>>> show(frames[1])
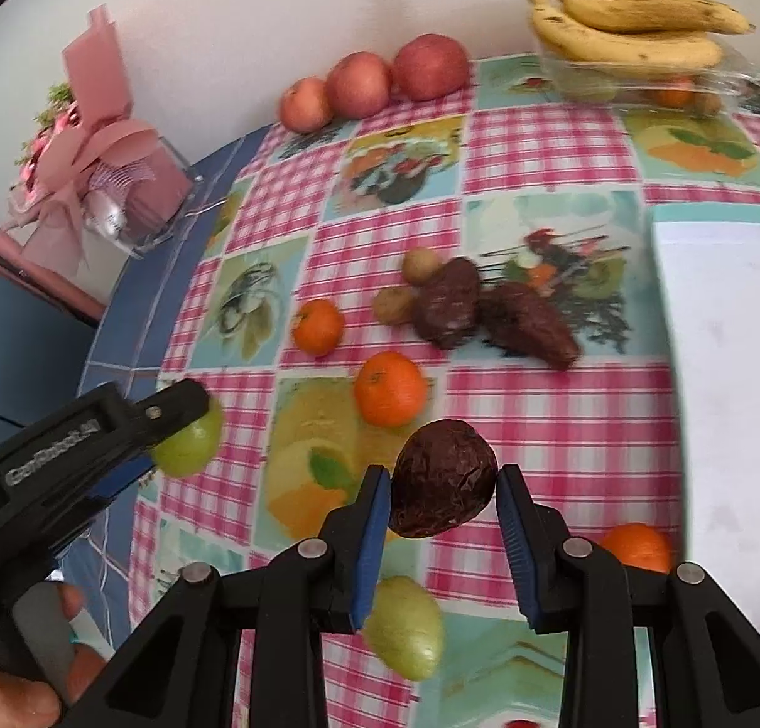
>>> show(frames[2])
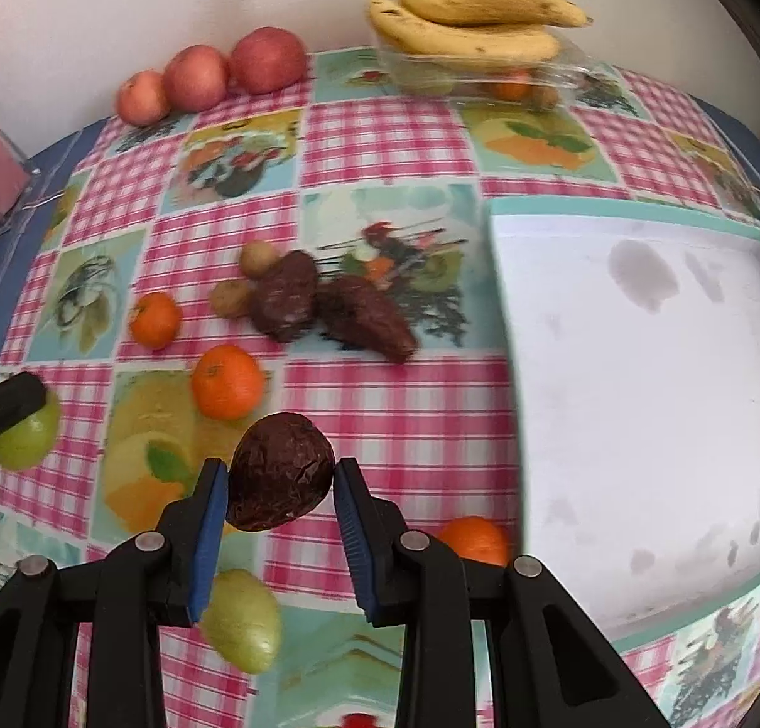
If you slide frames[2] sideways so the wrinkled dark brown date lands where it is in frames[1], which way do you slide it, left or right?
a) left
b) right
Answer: b) right
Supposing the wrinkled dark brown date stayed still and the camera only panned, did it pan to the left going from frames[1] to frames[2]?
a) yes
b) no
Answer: b) no
